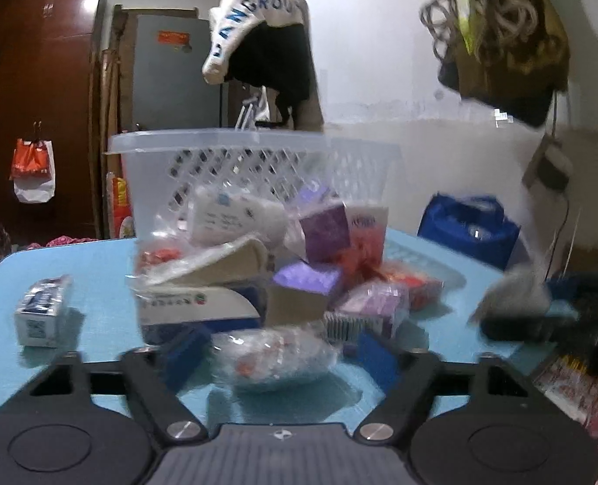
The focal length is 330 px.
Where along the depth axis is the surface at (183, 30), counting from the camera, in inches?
roughly 87.9 in

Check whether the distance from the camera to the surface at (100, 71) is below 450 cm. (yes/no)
yes

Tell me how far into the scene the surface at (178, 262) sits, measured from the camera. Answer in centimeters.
roughly 19.2 cm

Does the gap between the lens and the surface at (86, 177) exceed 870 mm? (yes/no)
yes

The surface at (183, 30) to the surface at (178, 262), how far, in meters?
roughly 2.888 m

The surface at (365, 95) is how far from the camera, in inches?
roughly 43.3 in

